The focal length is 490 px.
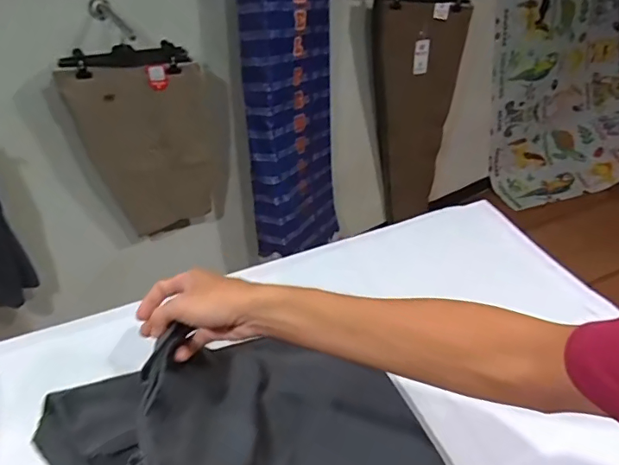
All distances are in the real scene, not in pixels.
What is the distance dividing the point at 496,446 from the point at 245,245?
148.0 cm

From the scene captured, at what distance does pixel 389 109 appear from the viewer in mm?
1941

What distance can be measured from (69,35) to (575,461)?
4.844ft

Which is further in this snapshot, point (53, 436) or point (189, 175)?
point (189, 175)

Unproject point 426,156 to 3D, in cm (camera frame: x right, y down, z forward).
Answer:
(49.2, -32.2, 206.4)

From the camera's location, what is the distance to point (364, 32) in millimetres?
1820

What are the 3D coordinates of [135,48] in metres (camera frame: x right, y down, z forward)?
(-0.486, -0.514, 1.372)

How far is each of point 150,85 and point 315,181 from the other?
0.664 metres

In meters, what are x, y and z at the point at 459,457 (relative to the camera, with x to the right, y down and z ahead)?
(0.150, 0.224, 0.486)

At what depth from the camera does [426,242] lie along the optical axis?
0.738m

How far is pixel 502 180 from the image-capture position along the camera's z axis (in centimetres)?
247.6

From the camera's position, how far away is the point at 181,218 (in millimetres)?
1733

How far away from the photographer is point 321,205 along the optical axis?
6.089ft

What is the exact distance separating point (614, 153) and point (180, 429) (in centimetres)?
258.1

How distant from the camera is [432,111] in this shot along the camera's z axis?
1935mm

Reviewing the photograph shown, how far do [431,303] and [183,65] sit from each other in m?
1.167

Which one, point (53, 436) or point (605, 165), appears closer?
point (53, 436)

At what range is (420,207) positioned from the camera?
2207 millimetres

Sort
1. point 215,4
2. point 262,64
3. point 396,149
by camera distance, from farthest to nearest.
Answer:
point 396,149 → point 215,4 → point 262,64

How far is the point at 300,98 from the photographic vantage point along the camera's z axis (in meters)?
1.599

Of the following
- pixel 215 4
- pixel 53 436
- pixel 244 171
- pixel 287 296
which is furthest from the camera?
pixel 244 171

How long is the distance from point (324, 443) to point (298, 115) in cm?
128.9

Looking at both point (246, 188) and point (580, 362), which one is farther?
point (246, 188)
